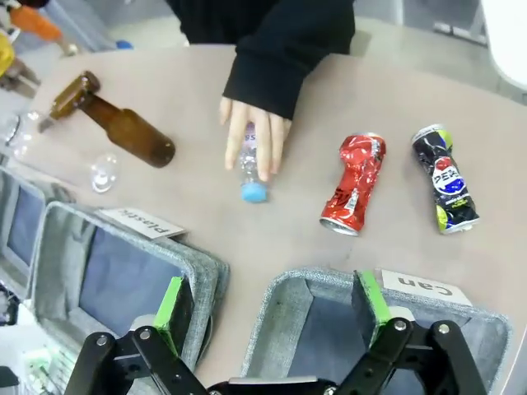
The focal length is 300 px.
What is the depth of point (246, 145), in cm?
39.6
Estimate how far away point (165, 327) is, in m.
0.097
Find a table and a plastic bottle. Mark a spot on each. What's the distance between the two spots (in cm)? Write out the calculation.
Table: pixel (388, 90), depth ≈ 39.5 cm
Plastic bottle: pixel (249, 173), depth ≈ 41.1 cm
Difference across the image ≈ 23.9 cm
Depth difference = 41.1 - 39.5 = 1.6 cm
Straight-line distance = √(difference across the image² + depth difference²) = √(23.9² + 1.6²) = 24.0 cm
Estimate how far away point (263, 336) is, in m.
0.313
